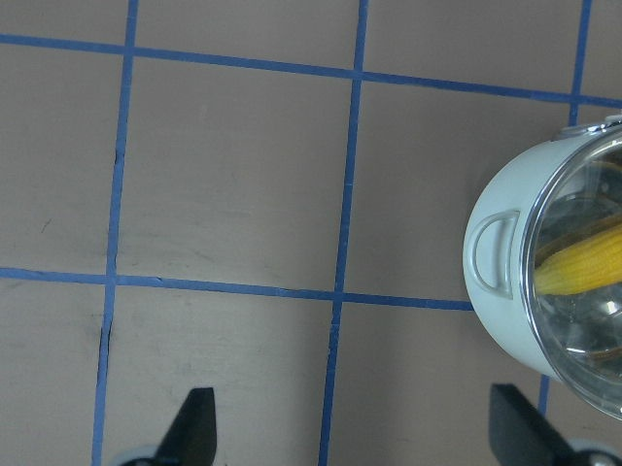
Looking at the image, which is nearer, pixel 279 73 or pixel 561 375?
pixel 561 375

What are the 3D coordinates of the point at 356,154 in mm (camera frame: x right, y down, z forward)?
(44, -83, 481)

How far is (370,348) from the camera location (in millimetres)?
486

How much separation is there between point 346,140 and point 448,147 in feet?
0.365

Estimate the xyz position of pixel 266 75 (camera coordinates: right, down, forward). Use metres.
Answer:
(-0.051, -0.166, 0.474)

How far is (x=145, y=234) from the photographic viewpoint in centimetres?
47.0

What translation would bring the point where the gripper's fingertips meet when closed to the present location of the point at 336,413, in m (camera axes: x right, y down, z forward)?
(0.011, 0.137, 0.325)

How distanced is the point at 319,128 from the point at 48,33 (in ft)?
0.970

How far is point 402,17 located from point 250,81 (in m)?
0.177

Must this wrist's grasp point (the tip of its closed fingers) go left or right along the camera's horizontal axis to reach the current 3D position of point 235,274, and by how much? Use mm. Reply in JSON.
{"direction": "left", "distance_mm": 96}

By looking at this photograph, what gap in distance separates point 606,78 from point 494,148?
0.151m

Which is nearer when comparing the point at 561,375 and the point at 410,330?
the point at 561,375

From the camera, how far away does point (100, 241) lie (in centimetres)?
46.7

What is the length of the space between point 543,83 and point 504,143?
3.10 inches

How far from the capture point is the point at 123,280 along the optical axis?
1.541 ft

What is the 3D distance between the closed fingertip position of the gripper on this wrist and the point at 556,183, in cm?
28.3

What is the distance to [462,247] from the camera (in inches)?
19.29

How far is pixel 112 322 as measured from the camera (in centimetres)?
47.0

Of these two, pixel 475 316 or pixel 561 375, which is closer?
pixel 561 375

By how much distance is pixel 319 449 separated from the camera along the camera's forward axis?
0.485m

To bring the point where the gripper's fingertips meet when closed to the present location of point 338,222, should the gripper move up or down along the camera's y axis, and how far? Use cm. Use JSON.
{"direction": "up", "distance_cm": 6.9}

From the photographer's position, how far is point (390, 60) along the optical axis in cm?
48.2

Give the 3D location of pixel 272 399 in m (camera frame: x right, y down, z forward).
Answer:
(-0.046, 0.179, 0.481)

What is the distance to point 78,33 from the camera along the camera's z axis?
1.517 ft

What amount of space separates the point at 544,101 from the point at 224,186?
0.360 meters
